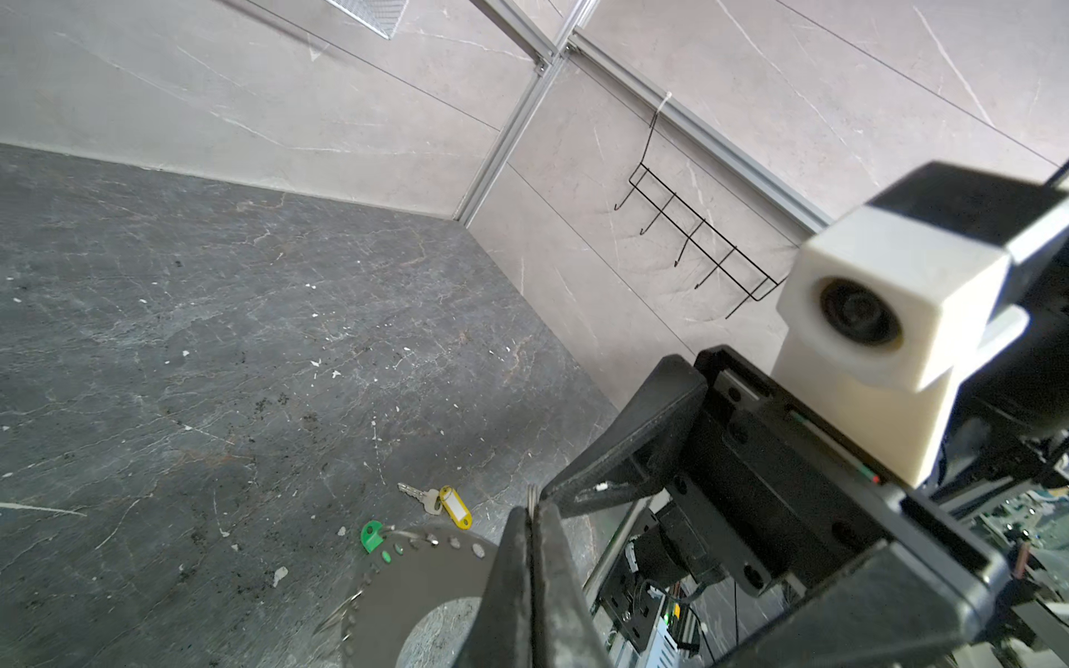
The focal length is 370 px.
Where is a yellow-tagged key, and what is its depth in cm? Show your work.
Pixel: (454, 506)
Edges: (442, 488), (469, 528)
Span in pixels = sqrt((469 - 442)**2 + (528 - 488)**2) = 48 px
Actual span ~ 5.0 cm
Depth = focal length * actual span / span in pixels = 370 * 5.0 / 48 = 38.5 cm
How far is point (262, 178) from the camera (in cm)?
60.7
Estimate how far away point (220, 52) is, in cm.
47.6
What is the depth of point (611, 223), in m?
0.826
